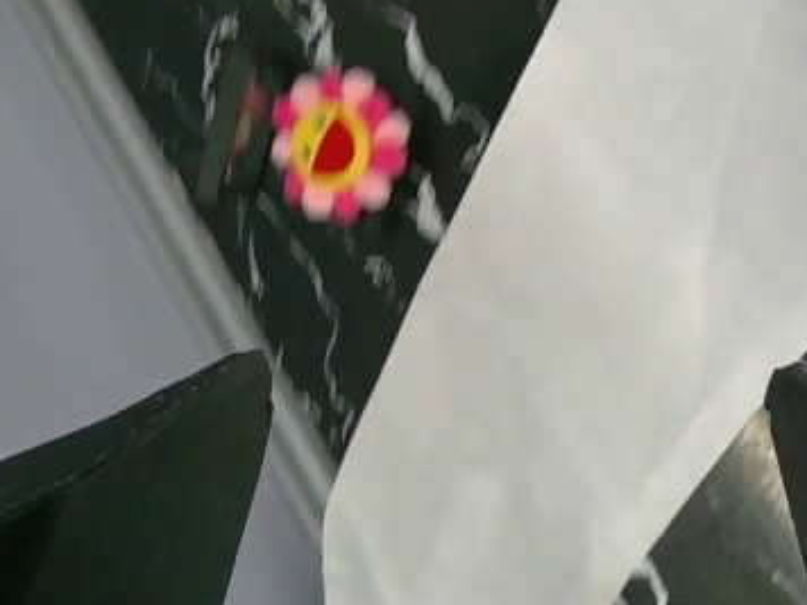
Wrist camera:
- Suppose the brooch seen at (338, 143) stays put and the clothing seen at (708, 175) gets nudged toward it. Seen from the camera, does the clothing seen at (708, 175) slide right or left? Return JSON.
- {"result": "left"}
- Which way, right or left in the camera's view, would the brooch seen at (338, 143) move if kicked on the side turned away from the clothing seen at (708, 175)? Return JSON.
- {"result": "right"}
